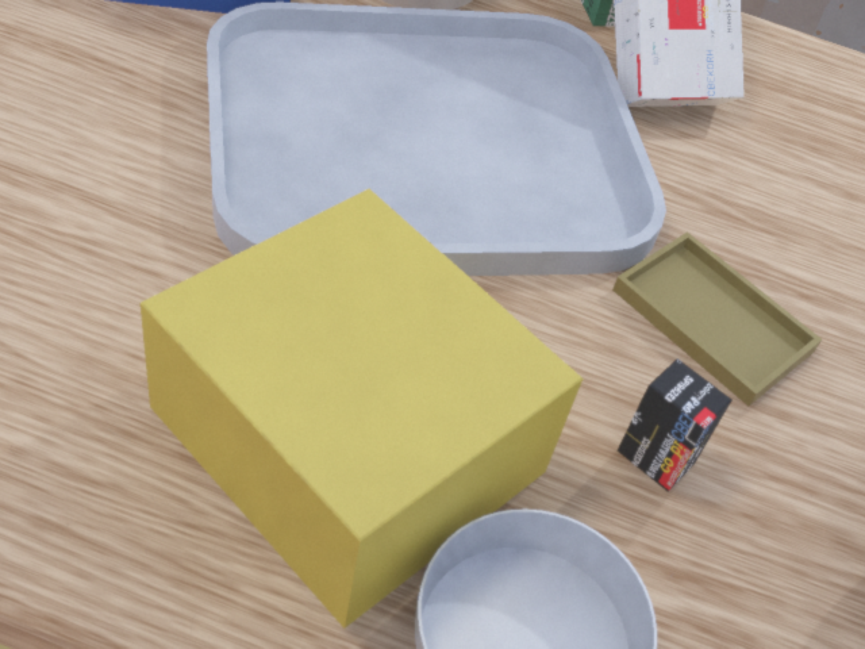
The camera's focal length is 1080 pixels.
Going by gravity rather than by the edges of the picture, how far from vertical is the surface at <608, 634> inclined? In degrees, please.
90
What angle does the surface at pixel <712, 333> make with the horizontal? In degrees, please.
0
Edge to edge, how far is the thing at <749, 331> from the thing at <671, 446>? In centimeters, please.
6
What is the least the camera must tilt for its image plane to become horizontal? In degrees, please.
41
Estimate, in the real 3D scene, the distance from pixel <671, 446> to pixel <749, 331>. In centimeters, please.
13
